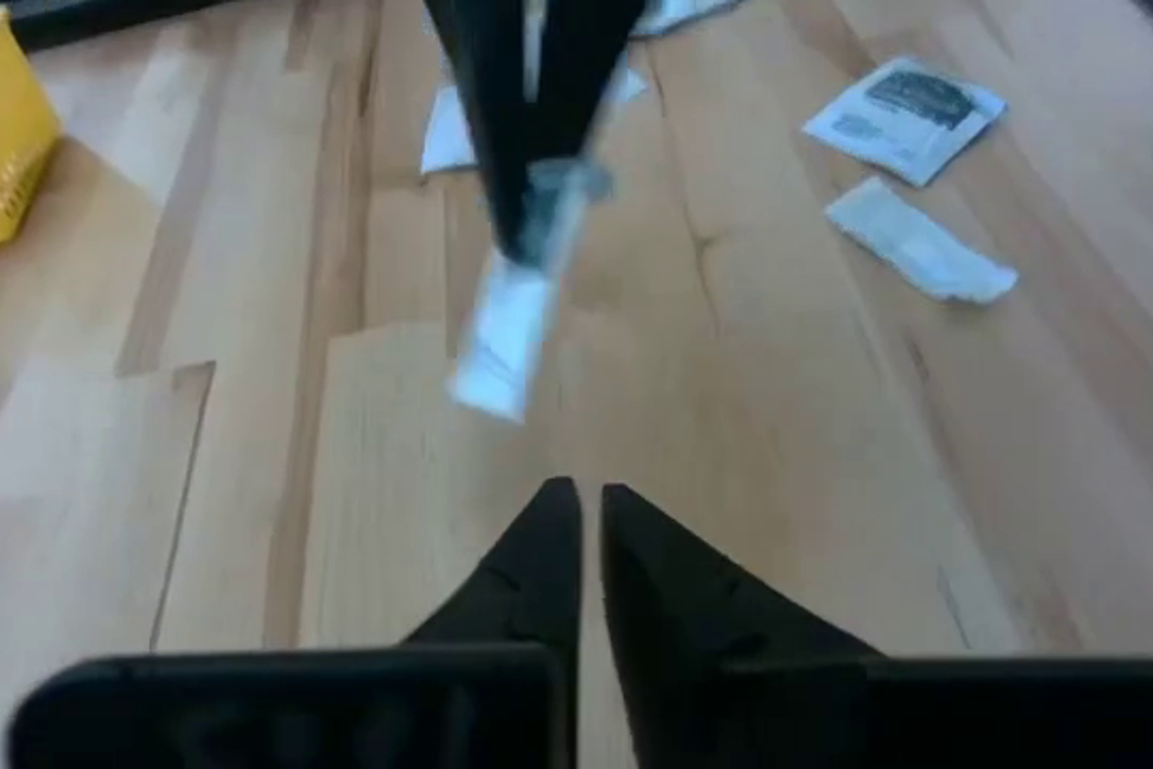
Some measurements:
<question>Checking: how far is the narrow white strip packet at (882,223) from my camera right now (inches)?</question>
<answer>Around 8.9 inches.</answer>
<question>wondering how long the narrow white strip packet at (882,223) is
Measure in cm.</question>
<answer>It's 5.8 centimetres long.</answer>
